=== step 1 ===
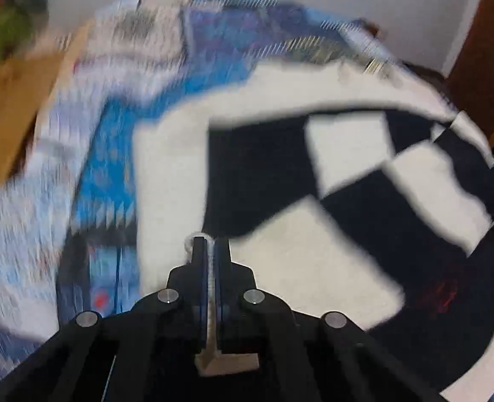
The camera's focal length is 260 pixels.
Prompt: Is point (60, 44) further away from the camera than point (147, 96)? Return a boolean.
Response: true

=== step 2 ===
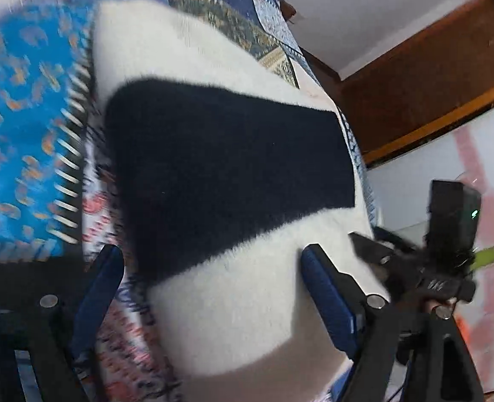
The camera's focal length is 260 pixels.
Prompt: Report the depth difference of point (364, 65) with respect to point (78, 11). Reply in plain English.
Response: My estimate is 1779 millimeters.

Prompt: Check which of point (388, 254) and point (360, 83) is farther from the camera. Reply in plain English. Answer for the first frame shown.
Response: That would be point (360, 83).

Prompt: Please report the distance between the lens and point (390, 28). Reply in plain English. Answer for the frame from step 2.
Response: That's 1569 millimeters.

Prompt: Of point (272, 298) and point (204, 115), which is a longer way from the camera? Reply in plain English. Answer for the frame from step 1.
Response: Point (204, 115), it's more distant.

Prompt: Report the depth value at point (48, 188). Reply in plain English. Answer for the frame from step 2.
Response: About 123 millimeters.

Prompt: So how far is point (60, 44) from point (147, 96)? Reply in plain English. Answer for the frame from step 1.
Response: Around 486 millimeters, point to point.

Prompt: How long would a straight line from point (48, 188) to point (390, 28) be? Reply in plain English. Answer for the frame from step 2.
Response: Roughly 2404 millimeters.

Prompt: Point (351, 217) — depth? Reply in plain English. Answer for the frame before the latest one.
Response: Its depth is about 197 millimeters.

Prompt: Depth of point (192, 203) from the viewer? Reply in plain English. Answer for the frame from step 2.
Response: Maybe 107 millimeters.

